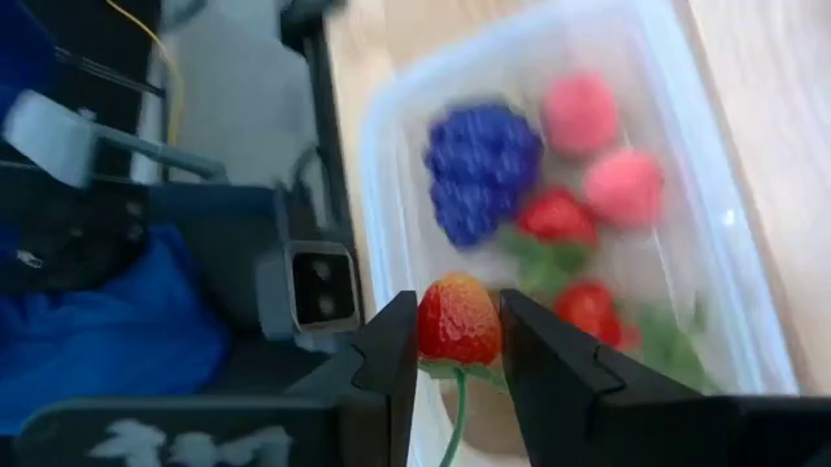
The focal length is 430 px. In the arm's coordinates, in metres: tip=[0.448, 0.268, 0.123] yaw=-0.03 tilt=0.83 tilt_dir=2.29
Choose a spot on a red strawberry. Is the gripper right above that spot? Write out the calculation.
Red strawberry: pixel (457, 322)
Where the gripper would land: (460, 308)
Gap right in the picture ≈ 0.003 m
Gap up in the picture ≈ -0.003 m
Picture right, in the arm's axes = (cos(yaw), sin(yaw)) = (cos(-0.03), sin(-0.03)) = (1.000, -0.030)
Picture up, in the arm's axes = (-sin(yaw), cos(yaw)) = (0.030, 1.000)
Move = gap right × picture right + gap up × picture up = 0.003 × (1.000, -0.030) + (-0.003) × (0.030, 1.000) = (0.003, -0.003) m
New position = tip + move = (0.448, 0.268) + (0.003, -0.003) = (0.451, 0.265) m
Length of the move = √(0.003² + (-0.003)²) = 0.004 m
Lined up (within 0.02 m)? 0.004 < 0.02, so yes
